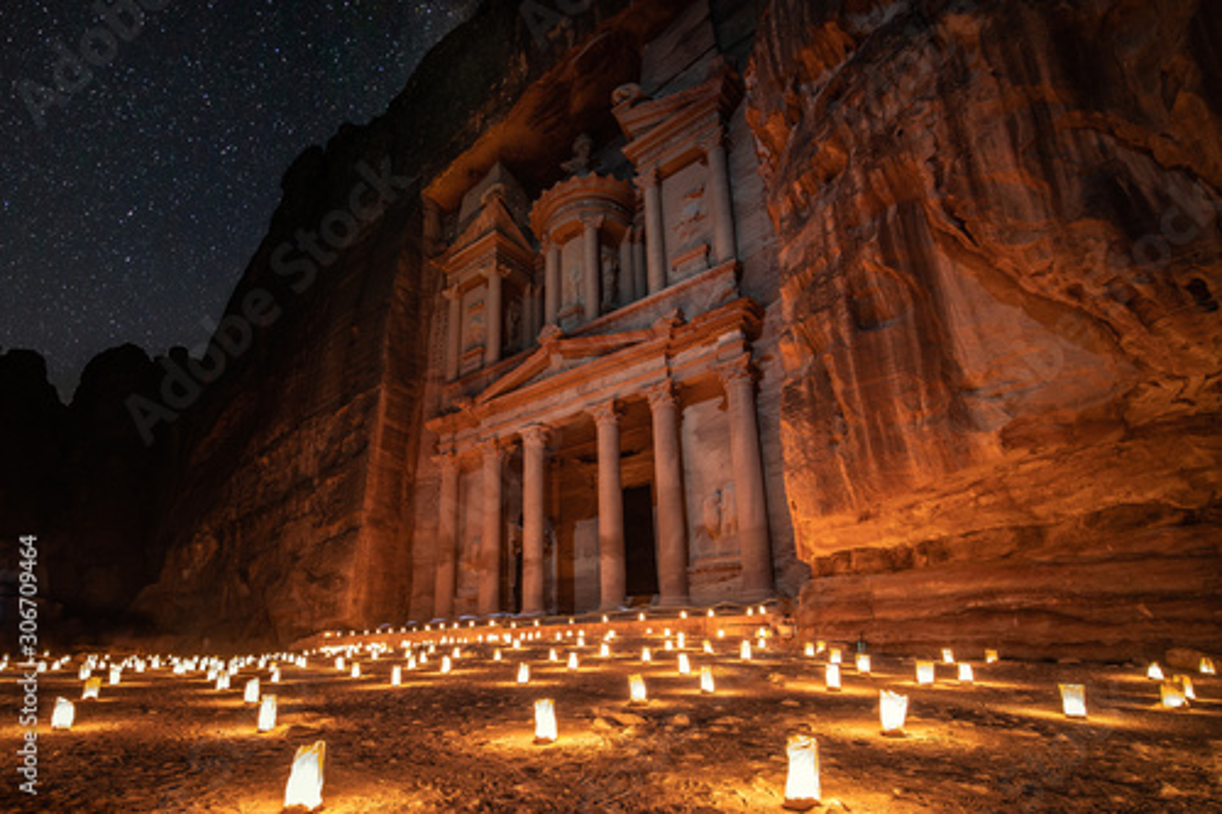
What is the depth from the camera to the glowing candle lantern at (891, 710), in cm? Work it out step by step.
Edge pixels: (894, 691), (890, 736)
Actual size across the line of sight ≈ 22.8 cm
Size in pixels = √((894 − 890)² + (736 − 691)²) = 45 px
Focal length ≈ 590 px
Distance from the camera = focal length × actual size / size in pixels = 590 × 22.8 / 45 = 298.9 cm
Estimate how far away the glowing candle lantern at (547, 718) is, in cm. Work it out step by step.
Edge pixels: (545, 698), (546, 743)
Actual size across the line of sight ≈ 22.8 cm
Size in pixels = √((546 − 545)² + (743 − 698)²) = 45 px
Distance from the camera = focal length × actual size / size in pixels = 590 × 22.8 / 45 = 298.9 cm
